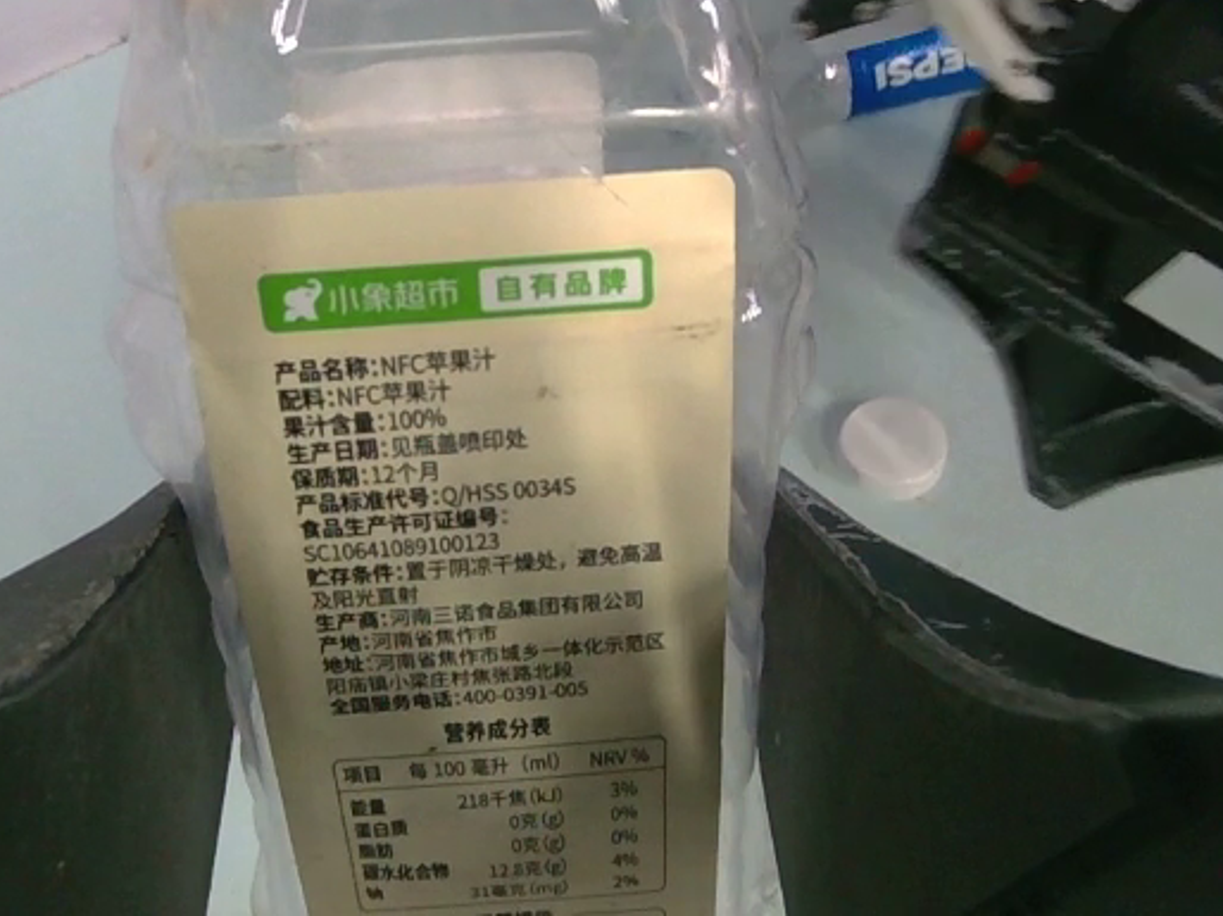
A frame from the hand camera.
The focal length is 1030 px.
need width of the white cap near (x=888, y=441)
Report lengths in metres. ~0.041m
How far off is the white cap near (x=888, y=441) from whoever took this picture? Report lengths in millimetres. ~404mm
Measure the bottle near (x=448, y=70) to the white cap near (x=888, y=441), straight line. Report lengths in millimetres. ~349mm
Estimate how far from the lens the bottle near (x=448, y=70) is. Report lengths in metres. ~0.096m
